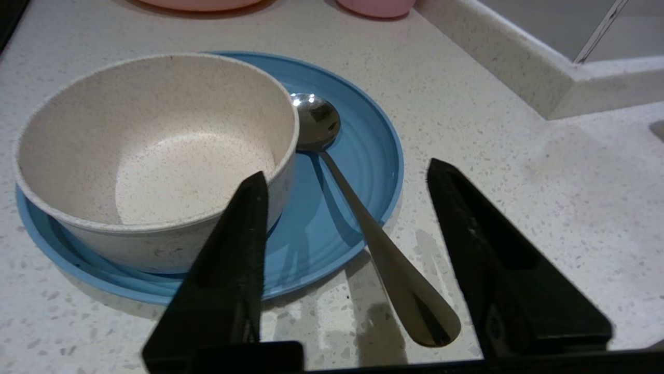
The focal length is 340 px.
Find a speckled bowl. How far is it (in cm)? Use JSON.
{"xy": [141, 146], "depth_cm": 19.7}
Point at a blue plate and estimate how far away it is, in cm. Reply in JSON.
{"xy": [314, 239], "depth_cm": 17.8}
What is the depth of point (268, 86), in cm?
18.1
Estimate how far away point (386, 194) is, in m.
0.184
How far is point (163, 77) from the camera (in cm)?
18.7
